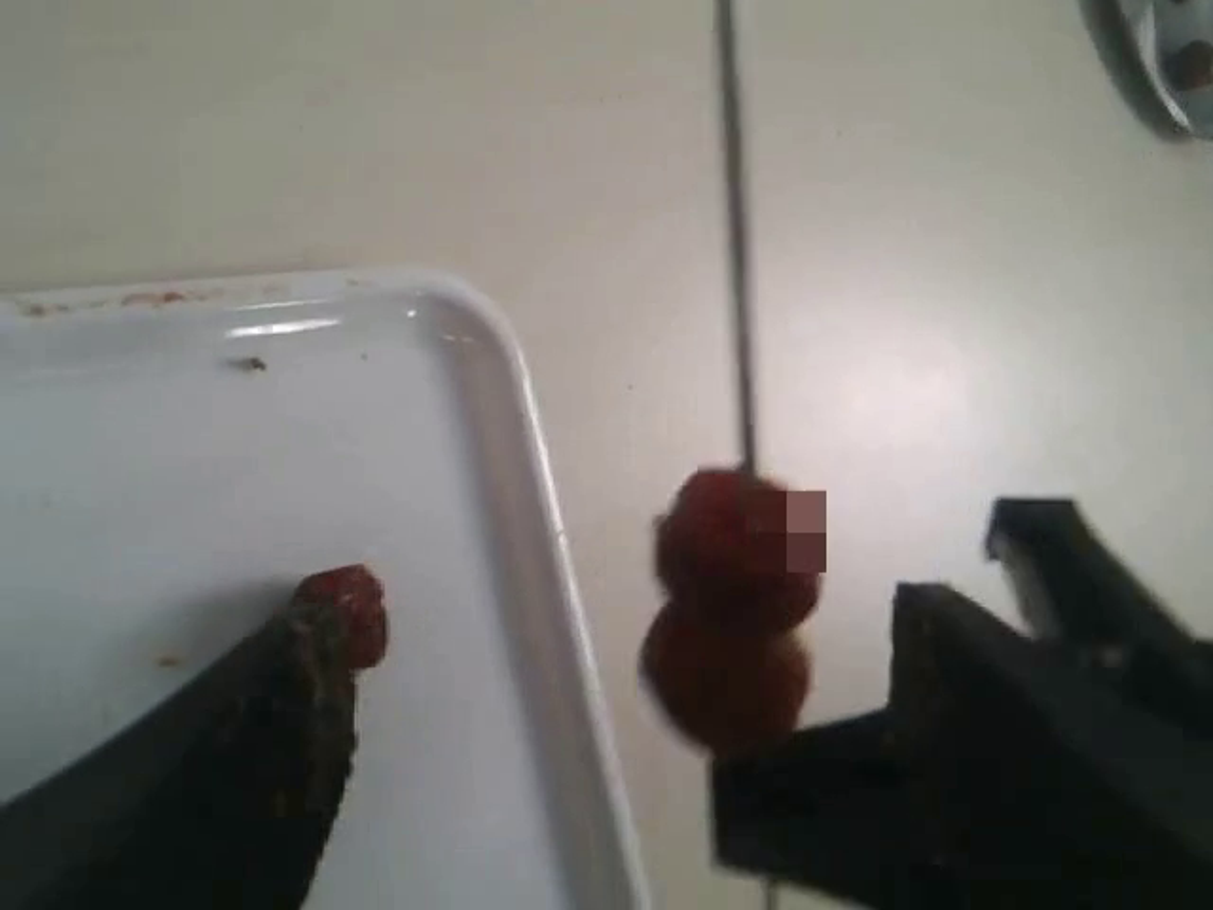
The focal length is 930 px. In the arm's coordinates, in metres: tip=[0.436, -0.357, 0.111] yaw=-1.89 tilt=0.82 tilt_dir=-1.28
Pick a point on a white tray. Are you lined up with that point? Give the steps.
White tray: pixel (182, 478)
Where the gripper would land if lowered vertically: (251, 583)
Offset right in the picture ≈ -0.014 m
Offset up in the picture ≈ 0.024 m
Picture right, in the arm's axes = (cos(yaw), sin(yaw)) = (cos(-1.89), sin(-1.89)) = (-0.314, -0.949)
Picture up, in the arm's axes = (-sin(yaw), cos(yaw)) = (0.949, -0.314)
Move = offset right * picture right + offset up * picture up = -0.014 * (-0.314, -0.949) + 0.024 * (0.949, -0.314) = (0.027, 0.006) m
Goal = tip + move = (0.436, -0.357) + (0.027, 0.006) = (0.463, -0.351) m
Distance to move = sqrt(0.027^2 + 0.006^2) = 0.028 m
Lined up (within 0.02 m)? 0.028 >= 0.02, so no
